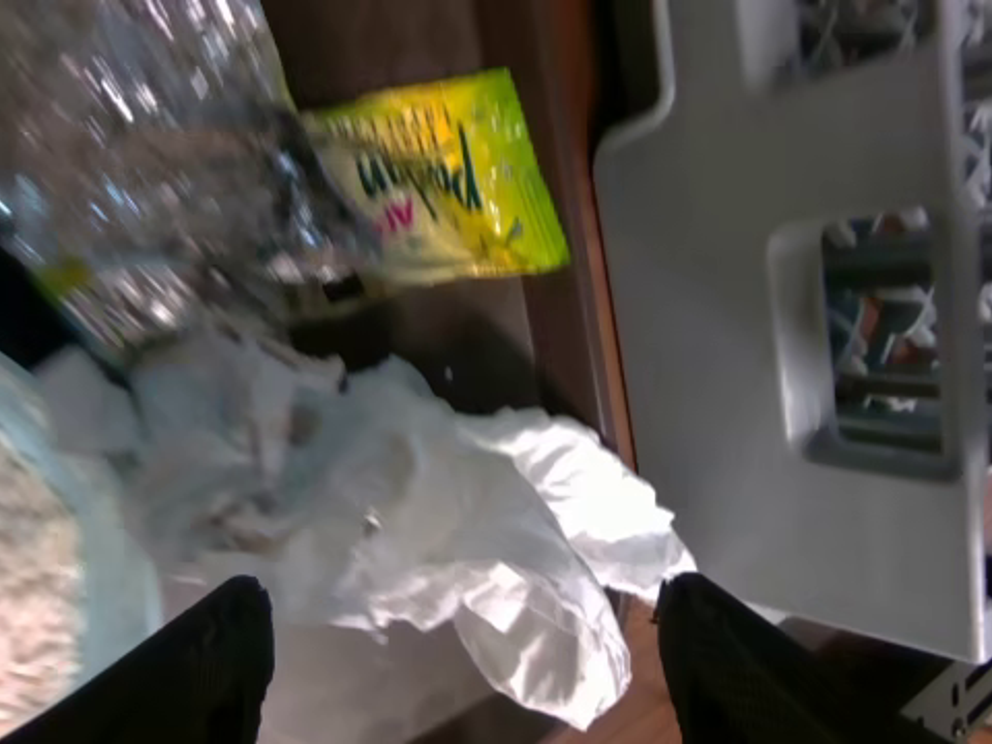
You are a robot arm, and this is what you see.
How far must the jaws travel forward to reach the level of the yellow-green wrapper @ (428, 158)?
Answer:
11 centimetres
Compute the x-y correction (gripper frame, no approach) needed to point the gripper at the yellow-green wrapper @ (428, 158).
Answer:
left 1 centimetre / up 5 centimetres
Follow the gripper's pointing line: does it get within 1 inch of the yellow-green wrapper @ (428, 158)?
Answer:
nope
